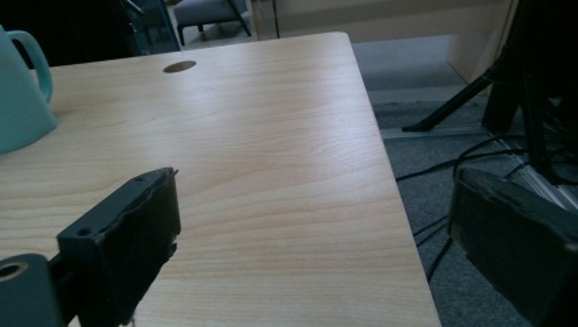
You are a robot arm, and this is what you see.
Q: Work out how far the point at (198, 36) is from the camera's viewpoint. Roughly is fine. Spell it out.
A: One hundred thirty-one inches
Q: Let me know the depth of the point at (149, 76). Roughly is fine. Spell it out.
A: Sixteen inches
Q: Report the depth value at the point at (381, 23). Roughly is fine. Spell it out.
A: Fifty-four inches
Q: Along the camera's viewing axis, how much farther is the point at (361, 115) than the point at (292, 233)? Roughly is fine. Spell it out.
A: Four inches
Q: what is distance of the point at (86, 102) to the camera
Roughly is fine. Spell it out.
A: Fifteen inches
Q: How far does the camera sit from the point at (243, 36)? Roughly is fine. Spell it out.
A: One hundred twenty-two inches
